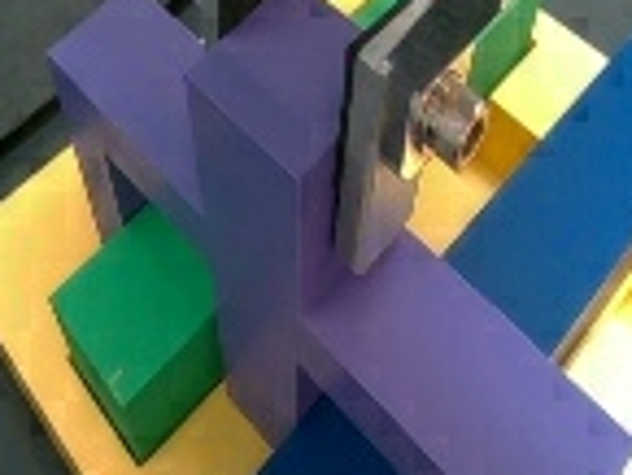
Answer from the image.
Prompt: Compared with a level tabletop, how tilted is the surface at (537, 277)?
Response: 2 degrees

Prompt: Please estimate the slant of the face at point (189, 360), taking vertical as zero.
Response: 3 degrees

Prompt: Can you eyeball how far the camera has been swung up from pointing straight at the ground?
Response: 40 degrees

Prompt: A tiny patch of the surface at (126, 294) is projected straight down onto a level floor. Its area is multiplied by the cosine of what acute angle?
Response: 2 degrees

